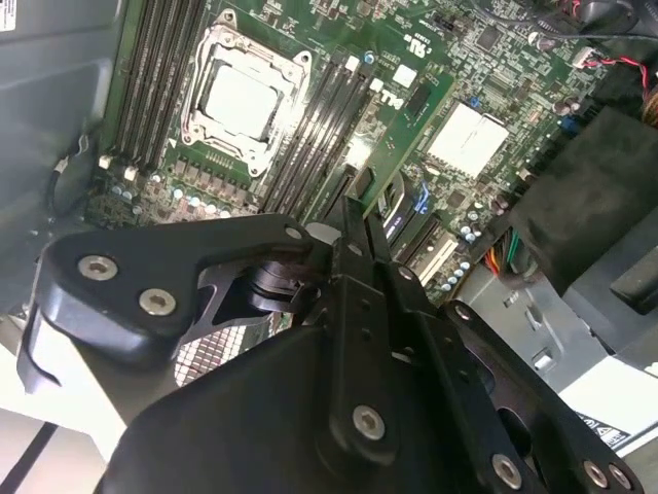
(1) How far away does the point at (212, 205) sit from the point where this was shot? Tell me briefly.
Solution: Roughly 33.8 cm from the viewpoint.
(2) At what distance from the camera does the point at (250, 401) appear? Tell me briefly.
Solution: Its depth is about 6.7 cm.
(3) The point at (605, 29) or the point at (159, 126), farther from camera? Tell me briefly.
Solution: It's the point at (159, 126).
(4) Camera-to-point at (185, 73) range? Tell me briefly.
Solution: Somewhere near 28.7 cm.
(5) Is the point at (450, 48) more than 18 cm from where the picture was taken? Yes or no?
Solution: Yes
